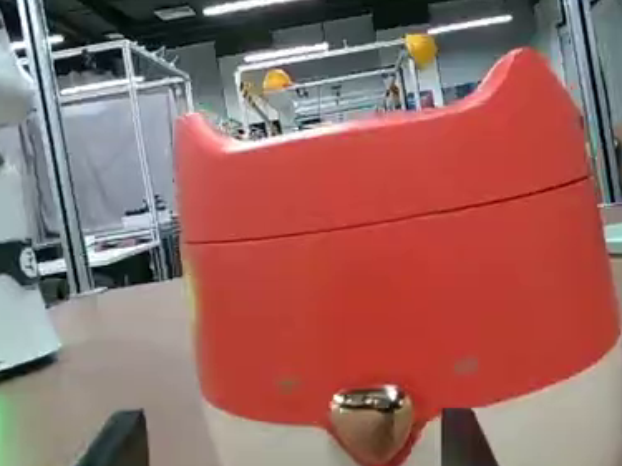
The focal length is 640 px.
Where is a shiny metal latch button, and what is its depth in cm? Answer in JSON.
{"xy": [372, 422], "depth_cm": 19.1}
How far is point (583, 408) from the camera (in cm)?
21.1
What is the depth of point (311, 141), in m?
0.197
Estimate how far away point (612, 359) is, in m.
0.225
